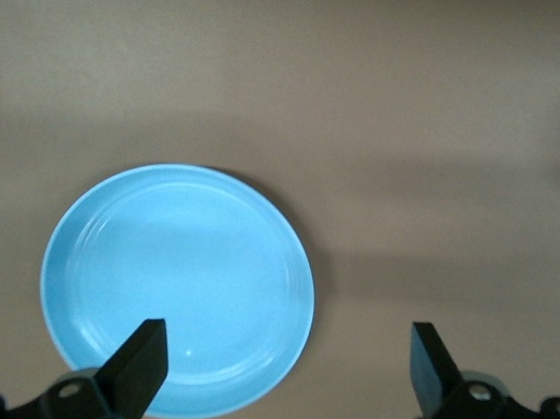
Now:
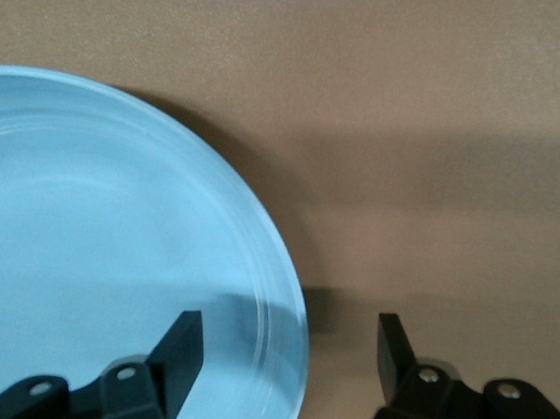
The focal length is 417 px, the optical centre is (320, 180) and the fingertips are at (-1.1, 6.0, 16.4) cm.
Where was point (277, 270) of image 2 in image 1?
[298, 245]
